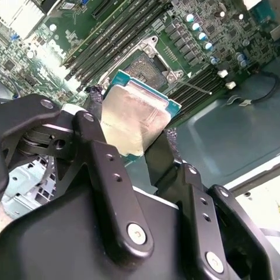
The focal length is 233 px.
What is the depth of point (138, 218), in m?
0.066
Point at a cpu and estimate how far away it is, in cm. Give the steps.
Location: (137, 120)
Edges: (102, 100), (159, 134)
Size in the image = √((159 - 102)² + (134 - 100)²) = 66 px
Real size ≈ 4.2 cm
Depth = focal length · real size / size in the image = 233 · 4.2 / 66 = 14.8 cm
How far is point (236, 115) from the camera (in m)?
0.276
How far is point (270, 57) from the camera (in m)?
0.286
